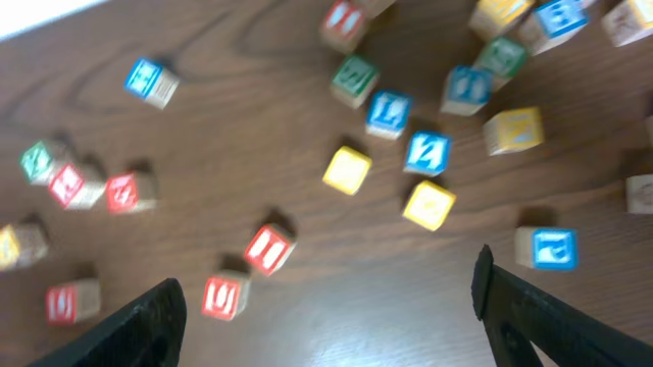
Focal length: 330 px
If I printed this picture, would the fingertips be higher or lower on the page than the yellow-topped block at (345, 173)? Lower
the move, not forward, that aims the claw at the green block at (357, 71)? Right 0.028 metres, up 0.039 metres
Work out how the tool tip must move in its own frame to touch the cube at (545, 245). Right 0.173 metres, down 0.080 metres, forward 0.142 metres
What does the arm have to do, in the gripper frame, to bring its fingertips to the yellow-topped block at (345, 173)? Right 0.017 metres, down 0.039 metres, forward 0.187 metres
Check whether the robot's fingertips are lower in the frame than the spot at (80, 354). No
